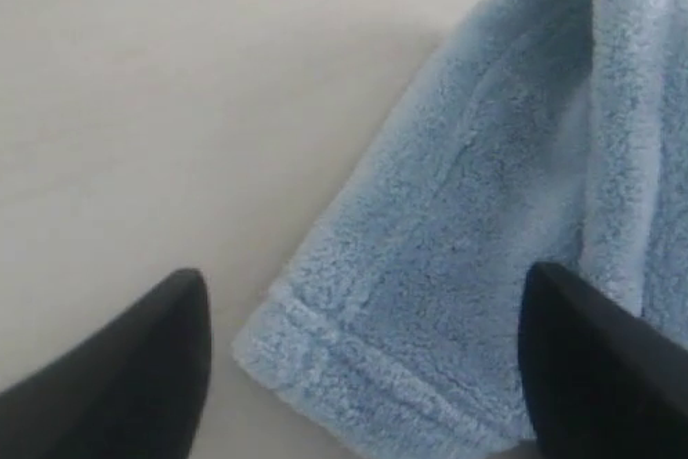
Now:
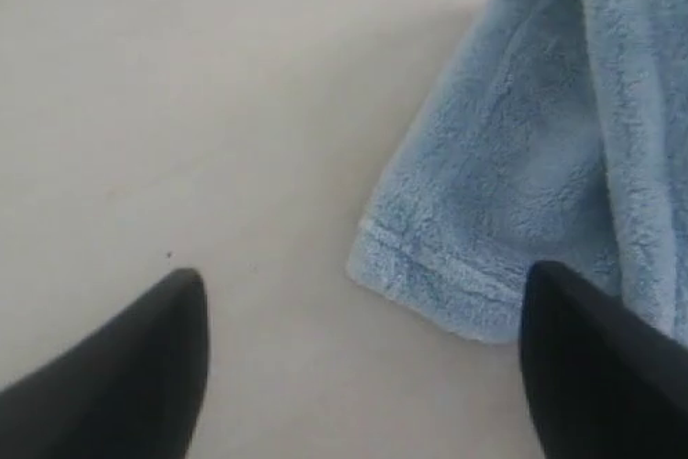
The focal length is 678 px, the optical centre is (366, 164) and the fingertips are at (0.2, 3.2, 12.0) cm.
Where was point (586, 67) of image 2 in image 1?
[562, 121]
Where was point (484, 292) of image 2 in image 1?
[419, 404]
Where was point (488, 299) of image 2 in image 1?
[422, 415]
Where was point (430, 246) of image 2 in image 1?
[361, 336]
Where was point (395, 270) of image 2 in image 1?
[304, 362]
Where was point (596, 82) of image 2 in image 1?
[595, 138]
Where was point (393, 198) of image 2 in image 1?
[327, 265]
